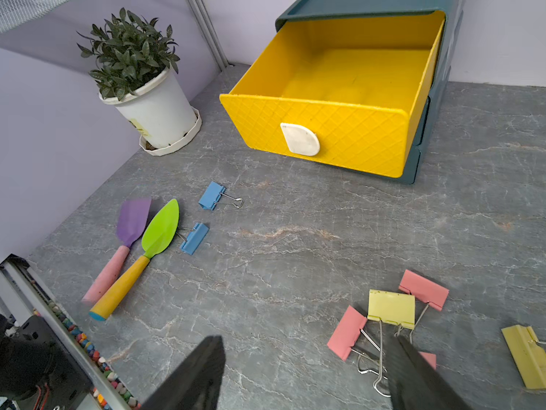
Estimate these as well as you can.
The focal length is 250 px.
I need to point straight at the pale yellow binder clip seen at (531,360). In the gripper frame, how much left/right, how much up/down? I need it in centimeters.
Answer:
Move 21.9 cm right and 13.6 cm down.
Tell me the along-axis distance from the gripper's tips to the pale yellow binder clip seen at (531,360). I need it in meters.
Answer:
About 0.091 m along the axis.
